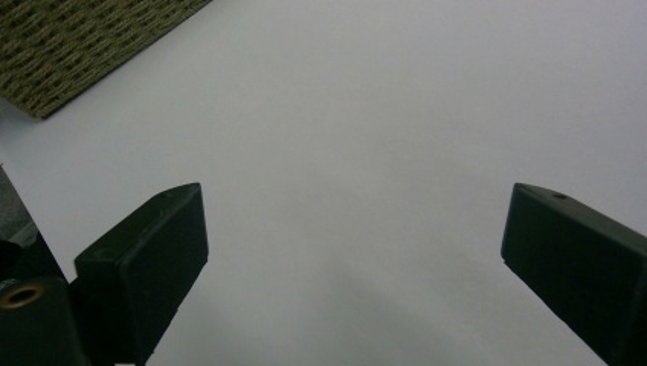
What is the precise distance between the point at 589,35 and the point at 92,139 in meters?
0.41

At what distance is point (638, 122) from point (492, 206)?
108mm

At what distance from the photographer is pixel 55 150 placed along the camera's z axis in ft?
0.97

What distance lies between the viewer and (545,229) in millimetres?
79

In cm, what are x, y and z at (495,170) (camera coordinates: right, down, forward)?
(10.7, -0.8, 20.6)

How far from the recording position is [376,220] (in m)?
0.20

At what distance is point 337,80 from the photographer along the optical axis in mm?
272

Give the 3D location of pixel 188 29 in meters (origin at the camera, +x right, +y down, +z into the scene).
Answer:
(-0.144, -0.164, 0.353)

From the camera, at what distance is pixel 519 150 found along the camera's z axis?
0.688 feet

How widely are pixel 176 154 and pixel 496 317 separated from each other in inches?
9.66

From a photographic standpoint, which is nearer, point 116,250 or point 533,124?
point 116,250

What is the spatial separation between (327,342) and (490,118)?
178 mm

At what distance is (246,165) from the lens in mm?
246

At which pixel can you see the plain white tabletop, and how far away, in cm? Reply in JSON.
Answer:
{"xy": [366, 138], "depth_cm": 23.8}

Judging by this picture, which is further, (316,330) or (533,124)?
(533,124)

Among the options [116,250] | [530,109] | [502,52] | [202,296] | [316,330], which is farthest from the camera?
[502,52]

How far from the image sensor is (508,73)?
0.24 m

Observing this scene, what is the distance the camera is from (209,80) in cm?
30.4

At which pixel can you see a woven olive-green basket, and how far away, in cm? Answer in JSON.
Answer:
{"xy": [84, 41], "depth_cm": 31.1}
